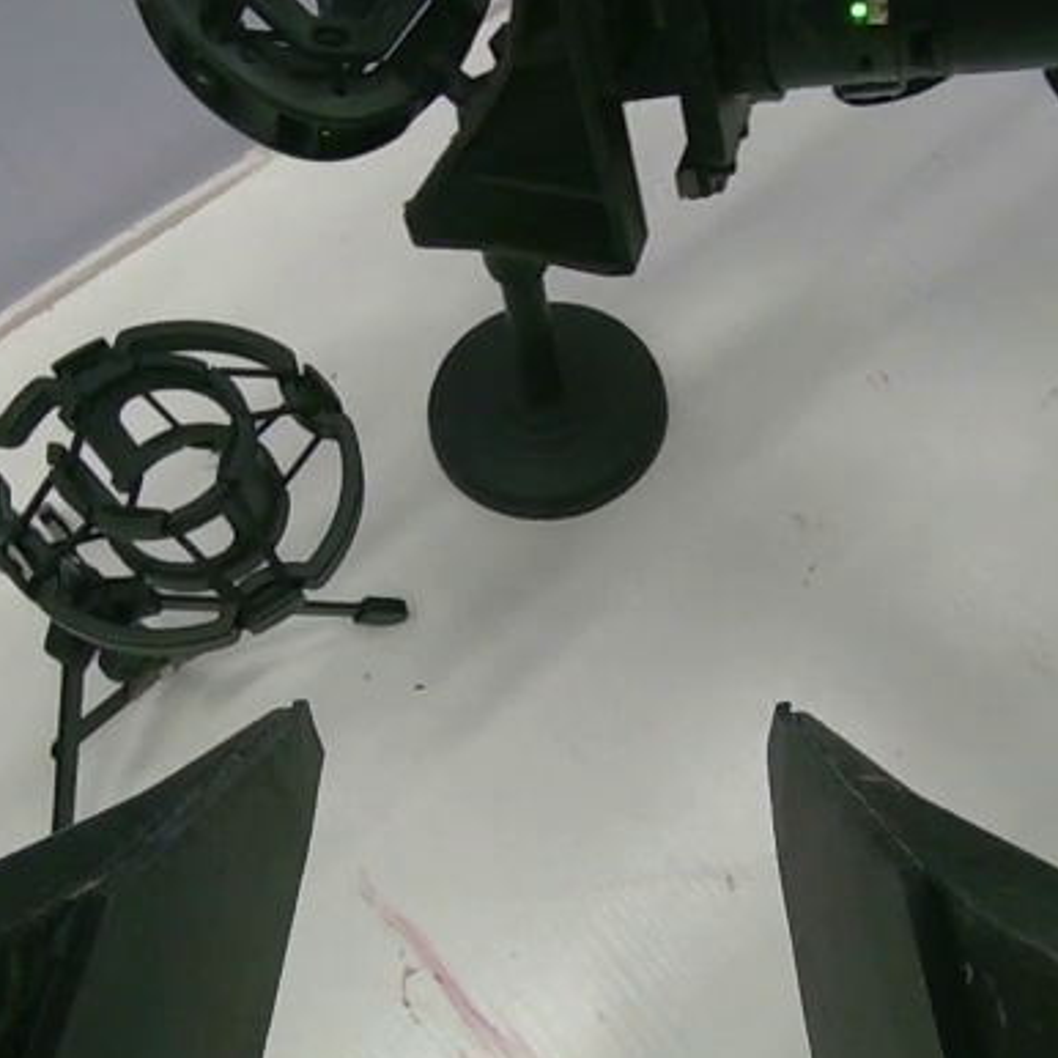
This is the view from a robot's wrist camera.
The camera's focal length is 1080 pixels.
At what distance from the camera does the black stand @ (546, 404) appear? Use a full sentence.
In camera coordinates, the black stand @ (546, 404) has a depth of 48.4 cm.
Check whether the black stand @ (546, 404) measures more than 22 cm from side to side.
No
